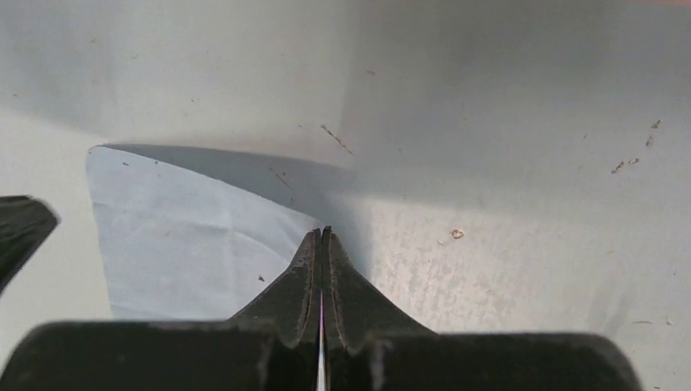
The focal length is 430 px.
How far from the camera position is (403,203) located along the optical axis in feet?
0.538

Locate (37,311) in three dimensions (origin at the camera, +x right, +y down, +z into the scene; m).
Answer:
(-0.176, 0.066, 0.234)

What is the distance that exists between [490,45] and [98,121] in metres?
0.160

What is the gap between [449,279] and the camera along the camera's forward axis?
0.561ft

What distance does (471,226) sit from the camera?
16.2 centimetres

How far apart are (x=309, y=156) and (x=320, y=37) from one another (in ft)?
0.143

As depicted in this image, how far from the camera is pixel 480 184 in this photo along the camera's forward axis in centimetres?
15.5

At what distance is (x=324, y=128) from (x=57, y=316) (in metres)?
0.194

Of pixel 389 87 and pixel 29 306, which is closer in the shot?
pixel 389 87

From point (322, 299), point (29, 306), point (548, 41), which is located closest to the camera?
point (322, 299)

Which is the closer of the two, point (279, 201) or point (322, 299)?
point (322, 299)

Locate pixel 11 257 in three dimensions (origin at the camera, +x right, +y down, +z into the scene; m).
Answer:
(-0.113, 0.021, 0.139)

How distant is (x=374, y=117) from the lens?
15.4cm

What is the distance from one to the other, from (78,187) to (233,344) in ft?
0.664

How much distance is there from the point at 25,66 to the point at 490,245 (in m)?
0.208

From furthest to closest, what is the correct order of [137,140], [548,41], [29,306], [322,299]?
1. [29,306]
2. [137,140]
3. [548,41]
4. [322,299]

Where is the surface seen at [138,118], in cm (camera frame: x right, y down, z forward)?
(-8.7, -3.2, 17.6)

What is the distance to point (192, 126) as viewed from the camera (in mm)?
171

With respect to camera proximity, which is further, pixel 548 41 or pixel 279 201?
pixel 279 201

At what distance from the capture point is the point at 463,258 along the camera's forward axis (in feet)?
0.547

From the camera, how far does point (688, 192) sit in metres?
0.142

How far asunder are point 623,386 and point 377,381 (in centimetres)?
1.8

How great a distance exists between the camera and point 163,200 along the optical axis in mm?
188
